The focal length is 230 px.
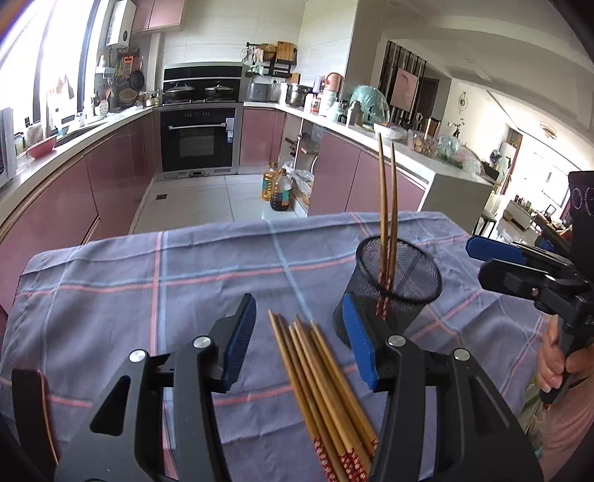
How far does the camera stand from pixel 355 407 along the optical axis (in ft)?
0.52

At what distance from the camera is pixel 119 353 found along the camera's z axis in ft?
0.50

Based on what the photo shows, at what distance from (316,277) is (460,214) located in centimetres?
85.4

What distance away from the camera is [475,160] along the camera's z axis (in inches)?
33.48

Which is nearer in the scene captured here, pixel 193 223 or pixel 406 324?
pixel 406 324

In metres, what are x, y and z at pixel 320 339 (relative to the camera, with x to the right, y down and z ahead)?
(0.022, 0.101, 0.217)

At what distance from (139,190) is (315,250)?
5.847 feet

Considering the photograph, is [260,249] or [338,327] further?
[260,249]

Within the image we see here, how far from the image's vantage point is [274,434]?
0.13m

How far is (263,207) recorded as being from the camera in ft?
6.11

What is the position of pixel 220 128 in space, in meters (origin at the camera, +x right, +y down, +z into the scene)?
(-0.764, -1.089, 1.943)

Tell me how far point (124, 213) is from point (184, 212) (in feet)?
1.74

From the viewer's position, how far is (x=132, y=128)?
1.19 m

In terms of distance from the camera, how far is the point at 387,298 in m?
0.16

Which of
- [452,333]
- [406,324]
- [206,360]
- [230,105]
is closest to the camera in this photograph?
[206,360]

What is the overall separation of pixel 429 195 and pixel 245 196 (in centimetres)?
161.9

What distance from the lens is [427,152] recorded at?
2.816 ft
